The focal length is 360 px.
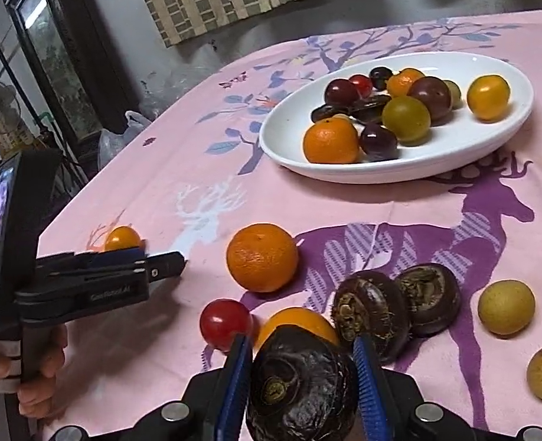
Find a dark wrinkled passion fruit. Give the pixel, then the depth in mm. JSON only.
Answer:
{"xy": [301, 395], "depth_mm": 97}

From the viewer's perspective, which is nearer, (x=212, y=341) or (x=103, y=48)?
(x=212, y=341)

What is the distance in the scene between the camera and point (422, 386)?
0.138m

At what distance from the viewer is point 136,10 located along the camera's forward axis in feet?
4.348

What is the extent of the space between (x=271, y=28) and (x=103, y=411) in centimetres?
124.3

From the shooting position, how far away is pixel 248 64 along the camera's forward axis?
2.403 feet

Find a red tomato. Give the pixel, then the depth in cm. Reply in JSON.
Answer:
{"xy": [225, 322], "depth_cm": 18.9}

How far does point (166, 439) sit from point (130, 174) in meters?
0.484

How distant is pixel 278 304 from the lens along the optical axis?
213mm

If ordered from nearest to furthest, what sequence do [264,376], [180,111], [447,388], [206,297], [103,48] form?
[264,376], [447,388], [206,297], [180,111], [103,48]

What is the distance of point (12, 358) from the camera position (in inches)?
6.73

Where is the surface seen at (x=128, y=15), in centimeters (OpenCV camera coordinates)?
(-65.4, -92.7, 135.9)

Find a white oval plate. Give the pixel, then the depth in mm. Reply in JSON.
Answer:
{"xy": [489, 144], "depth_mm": 206}

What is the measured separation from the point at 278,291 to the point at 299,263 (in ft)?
0.076

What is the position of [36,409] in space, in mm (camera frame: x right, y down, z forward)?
(-166, 124, 187)

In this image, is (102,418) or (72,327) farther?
(72,327)

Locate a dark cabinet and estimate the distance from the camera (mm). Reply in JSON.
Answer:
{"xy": [46, 26], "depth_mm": 1302}

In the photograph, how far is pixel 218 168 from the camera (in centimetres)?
39.3

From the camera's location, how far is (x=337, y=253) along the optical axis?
0.225 metres

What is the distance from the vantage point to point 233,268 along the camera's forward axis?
21.6 cm

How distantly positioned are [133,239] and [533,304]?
0.308 metres
